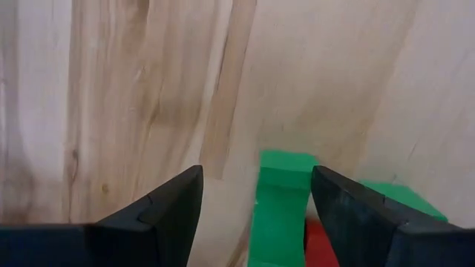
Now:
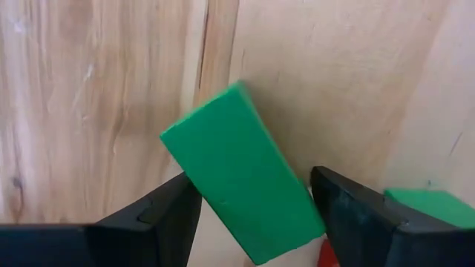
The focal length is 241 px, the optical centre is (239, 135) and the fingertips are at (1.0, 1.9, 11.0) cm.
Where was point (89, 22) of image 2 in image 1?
[142, 40]
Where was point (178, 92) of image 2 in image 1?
[201, 93]
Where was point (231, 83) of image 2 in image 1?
[241, 90]
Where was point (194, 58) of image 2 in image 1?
[214, 68]
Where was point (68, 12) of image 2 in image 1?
[129, 32]
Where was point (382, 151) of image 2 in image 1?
[356, 149]
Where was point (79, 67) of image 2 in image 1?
[131, 72]
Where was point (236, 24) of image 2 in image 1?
[247, 44]
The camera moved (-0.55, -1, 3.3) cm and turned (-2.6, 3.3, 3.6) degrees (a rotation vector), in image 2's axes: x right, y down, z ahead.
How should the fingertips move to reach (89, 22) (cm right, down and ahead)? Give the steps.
Same point in image 1: (142, 40)
Lens distortion: small
Corrected for the turn = (142, 40) rotated by (2.6, -3.3, -3.6) degrees = (117, 31)
Disparity in x = 117 - 89 = 28 px
Pixels from centre = 117 - 239 = -122 px
Depth = (focal length · move right - pixels from centre · move ahead) / disparity = (241 · (-0.55) - (-122) · 3.3) / 28 = (-132.55 - (-402.6)) / 28 = 270.05 / 28 = 9.6 cm
Right of the camera = (x - centre x) · depth / focal length = (89 - 239) · 9.6 / 241 = -6.0 cm
Down from the camera = (y - centre y) · depth / focal length = (22 - 135) · 9.6 / 241 = -4.5 cm
Offset = (right, down, depth) - fingertips = (-6.0, -4.5, 9.6) - (1.0, 1.9, 11.0) = (-7.0, -6.4, -1.4) cm
Between the fingers? no
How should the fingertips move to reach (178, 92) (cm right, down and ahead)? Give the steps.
Same point in image 1: (201, 93)
Lens distortion: small
Corrected for the turn = (201, 93) rotated by (2.6, -3.3, -3.6) degrees = (183, 84)
Disparity in y = 84 - 92 = -8 px, too small to triangulate
Estimated depth ≈ 10.4 cm
Right of the camera = (x - centre x) · depth / focal length = (178 - 239) · 10.4 / 241 = -2.6 cm
Down from the camera = (y - centre y) · depth / focal length = (92 - 135) · 10.4 / 241 = -1.9 cm
Offset = (right, down, depth) - fingertips = (-2.6, -1.9, 10.4) - (1.0, 1.9, 11.0) = (-3.6, -3.8, -0.6) cm
Between the fingers? no
